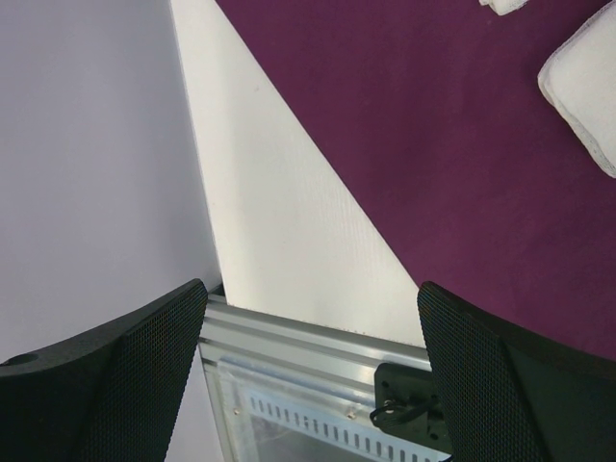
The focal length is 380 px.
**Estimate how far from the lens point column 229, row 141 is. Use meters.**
0.311 m

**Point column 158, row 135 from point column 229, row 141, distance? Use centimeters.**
8.0 cm

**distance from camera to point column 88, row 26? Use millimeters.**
278 mm

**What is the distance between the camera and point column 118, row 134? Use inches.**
12.2 in

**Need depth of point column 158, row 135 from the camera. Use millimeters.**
342 mm

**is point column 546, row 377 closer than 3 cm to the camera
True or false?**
false

